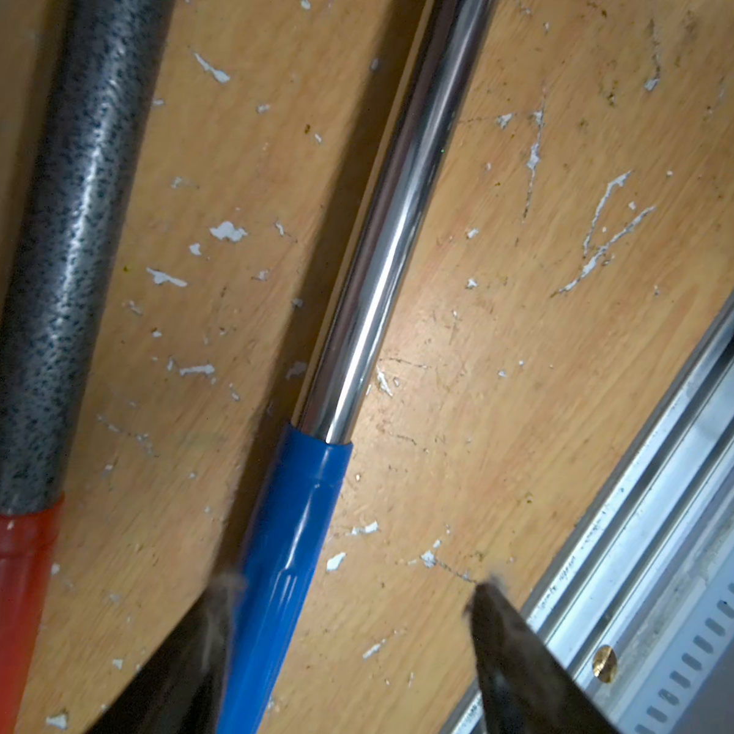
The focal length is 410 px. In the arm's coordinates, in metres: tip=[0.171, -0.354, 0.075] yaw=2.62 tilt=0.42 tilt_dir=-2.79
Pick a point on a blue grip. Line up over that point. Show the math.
Blue grip: pixel (305, 478)
Going straight down, the gripper lands at: (300, 509)
Offset right in the image: about 0.001 m
Offset up in the image: about 0.010 m
Image right, in the arm's axes = (cos(yaw), sin(yaw)) = (cos(2.62), sin(2.62)) = (-0.867, 0.498)
Image up, in the arm's axes = (-sin(yaw), cos(yaw)) = (-0.498, -0.867)
Move = offset right * image right + offset up * image up = 0.001 * (-0.867, 0.498) + 0.010 * (-0.498, -0.867) = (-0.006, -0.008) m
Goal = tip + move = (0.171, -0.354) + (-0.006, -0.008) = (0.165, -0.362) m
Distance to move = sqrt((-0.006)^2 + (-0.008)^2) = 0.010 m
Lined up before the move (within 0.02 m)? 0.010 < 0.02, so yes
